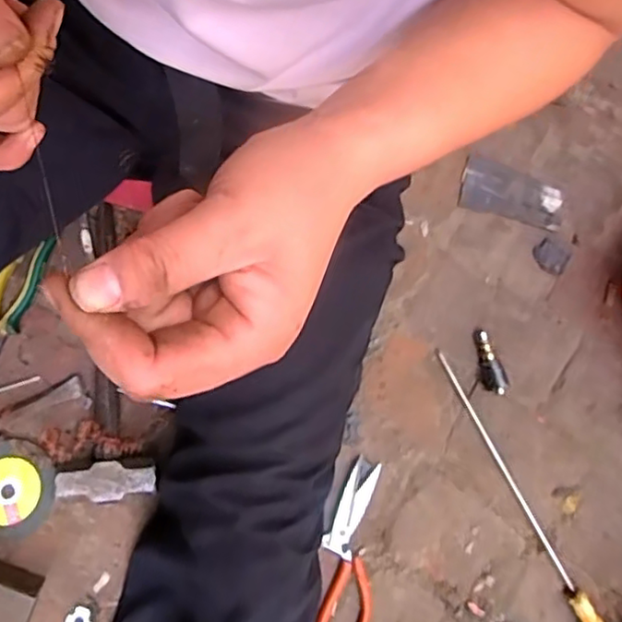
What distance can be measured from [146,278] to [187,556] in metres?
0.43

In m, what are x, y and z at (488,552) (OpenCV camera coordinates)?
(0.198, 0.265, 0.839)

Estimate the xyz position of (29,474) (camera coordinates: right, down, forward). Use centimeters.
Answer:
(-31.4, 17.3, 71.0)

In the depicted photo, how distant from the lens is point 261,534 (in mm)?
541

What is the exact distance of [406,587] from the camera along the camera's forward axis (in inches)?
31.95

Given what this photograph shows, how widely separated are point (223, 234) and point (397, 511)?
675 millimetres

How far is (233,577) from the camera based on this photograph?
0.55 meters

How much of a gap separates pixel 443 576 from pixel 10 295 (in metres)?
0.60

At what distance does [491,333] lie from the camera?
85.3cm

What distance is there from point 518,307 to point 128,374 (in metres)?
0.75

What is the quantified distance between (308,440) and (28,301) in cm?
38.2

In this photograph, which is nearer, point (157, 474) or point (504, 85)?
point (504, 85)

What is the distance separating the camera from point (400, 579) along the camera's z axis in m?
0.81

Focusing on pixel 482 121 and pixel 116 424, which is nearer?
pixel 482 121

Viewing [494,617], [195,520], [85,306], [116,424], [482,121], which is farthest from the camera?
[494,617]

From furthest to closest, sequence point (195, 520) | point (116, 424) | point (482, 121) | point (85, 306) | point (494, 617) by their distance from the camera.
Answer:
point (494, 617) → point (116, 424) → point (195, 520) → point (482, 121) → point (85, 306)

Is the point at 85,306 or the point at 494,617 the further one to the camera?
the point at 494,617

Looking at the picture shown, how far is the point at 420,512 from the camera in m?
0.82

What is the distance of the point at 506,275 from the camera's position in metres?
0.87

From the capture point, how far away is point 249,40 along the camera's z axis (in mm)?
325

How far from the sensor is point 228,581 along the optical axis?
0.56 metres

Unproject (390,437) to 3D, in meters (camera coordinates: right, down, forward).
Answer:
(0.089, 0.141, 0.825)

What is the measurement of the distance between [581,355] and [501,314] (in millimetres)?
116
